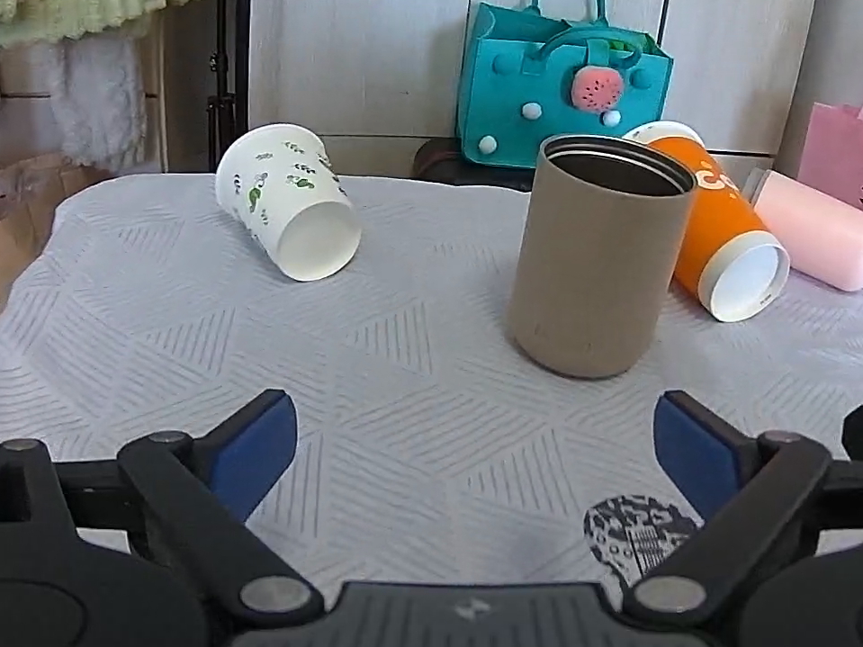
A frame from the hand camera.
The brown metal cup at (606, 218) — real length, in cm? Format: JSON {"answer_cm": 11.8}
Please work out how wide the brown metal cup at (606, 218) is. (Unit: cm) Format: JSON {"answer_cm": 7.2}
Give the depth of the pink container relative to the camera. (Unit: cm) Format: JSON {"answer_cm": 43.4}
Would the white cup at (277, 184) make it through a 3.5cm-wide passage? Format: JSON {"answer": false}
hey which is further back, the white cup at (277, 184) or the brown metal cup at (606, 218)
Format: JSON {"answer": "white cup"}
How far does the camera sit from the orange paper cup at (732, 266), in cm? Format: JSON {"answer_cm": 36.7}
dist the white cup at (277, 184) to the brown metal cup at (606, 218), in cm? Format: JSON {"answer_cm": 18.2}
